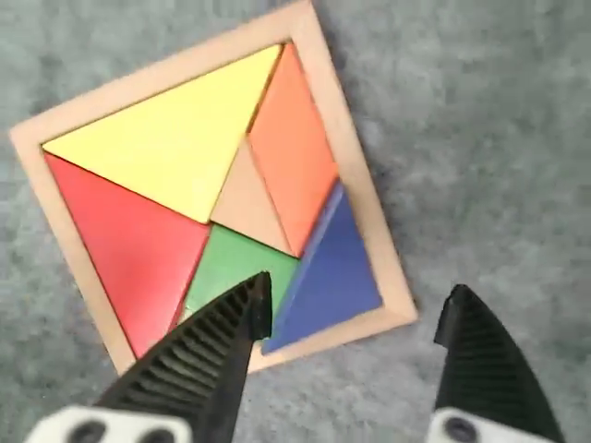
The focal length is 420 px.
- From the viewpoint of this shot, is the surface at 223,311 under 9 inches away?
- Yes
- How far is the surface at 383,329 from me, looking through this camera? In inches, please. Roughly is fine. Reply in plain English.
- The surface at 383,329 has a depth from the camera of 6 inches.
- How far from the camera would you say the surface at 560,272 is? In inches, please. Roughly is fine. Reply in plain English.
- The camera is separated from the surface at 560,272 by 6 inches.
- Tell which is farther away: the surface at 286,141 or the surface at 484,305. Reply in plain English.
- Of the surface at 286,141 and the surface at 484,305, the one with the larger depth is the surface at 286,141.
